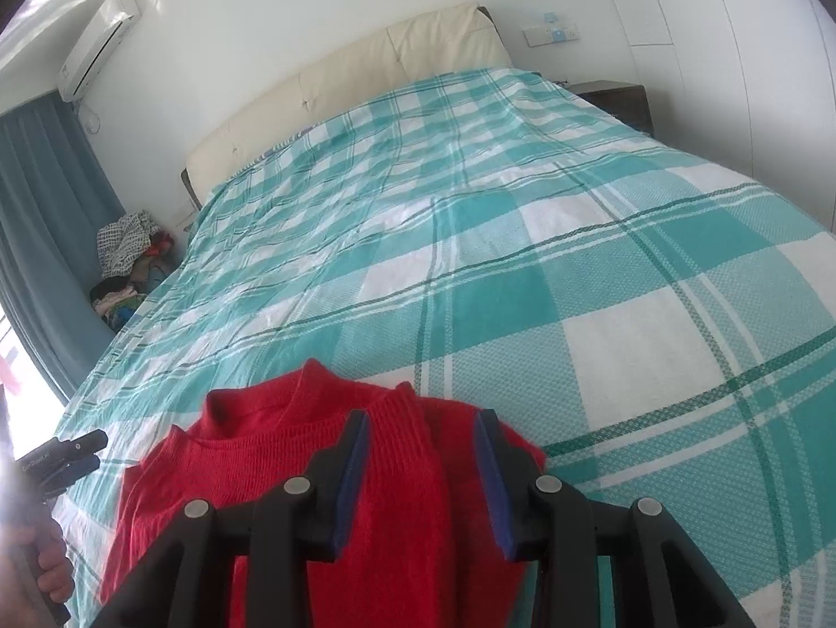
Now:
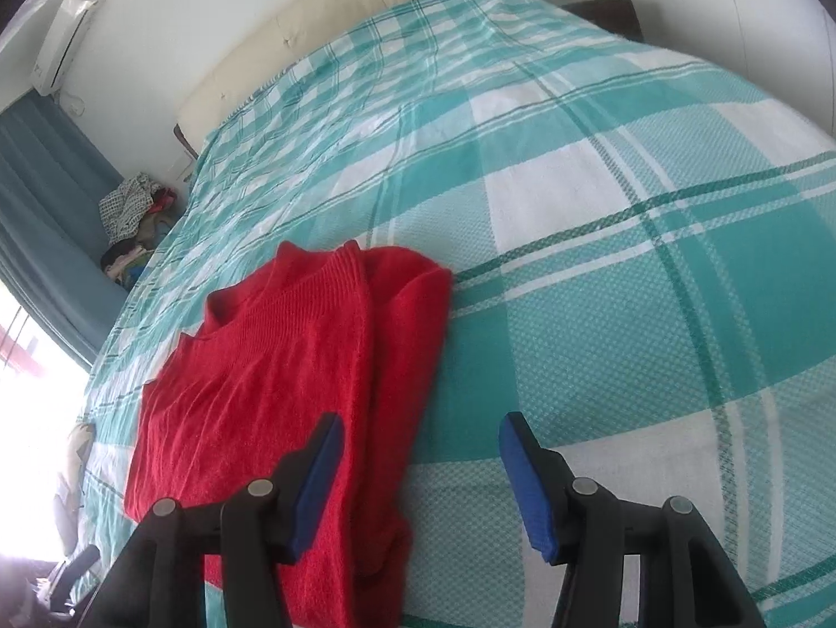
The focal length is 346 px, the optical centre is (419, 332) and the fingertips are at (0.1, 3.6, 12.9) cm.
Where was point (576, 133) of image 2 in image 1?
[657, 276]
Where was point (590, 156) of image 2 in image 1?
[678, 311]
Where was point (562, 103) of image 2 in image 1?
[630, 230]
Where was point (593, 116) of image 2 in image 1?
[670, 255]
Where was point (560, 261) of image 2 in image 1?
[660, 446]
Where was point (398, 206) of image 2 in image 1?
[453, 340]
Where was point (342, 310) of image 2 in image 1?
[403, 480]
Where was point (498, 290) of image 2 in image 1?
[592, 474]
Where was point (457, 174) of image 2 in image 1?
[526, 312]
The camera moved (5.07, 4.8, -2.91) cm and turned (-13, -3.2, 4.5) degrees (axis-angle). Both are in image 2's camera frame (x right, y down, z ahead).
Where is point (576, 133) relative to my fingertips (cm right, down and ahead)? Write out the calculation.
Same point in image 1: (657, 276)
Lens distortion: too large to triangulate
Depth by eye ≈ 18.8 cm
Right of the camera ≈ 10.6 cm
Down from the camera ≈ -13.5 cm
Offset = (right, down, depth) − fingertips = (10.6, -13.5, 18.8) − (0.1, 3.6, 12.9) = (10.5, -17.1, 5.9) cm
Between the fingers? no
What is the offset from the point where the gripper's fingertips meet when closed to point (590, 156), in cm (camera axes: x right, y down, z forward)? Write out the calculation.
Same point in image 1: (678, 311)
Lens distortion: too large to triangulate
Depth by eye ≈ 16.9 cm
Right of the camera ≈ 10.2 cm
Down from the camera ≈ -10.5 cm
Offset = (right, down, depth) − fingertips = (10.2, -10.5, 16.9) − (0.1, 3.6, 12.9) = (10.1, -14.1, 4.0) cm
Between the fingers? no
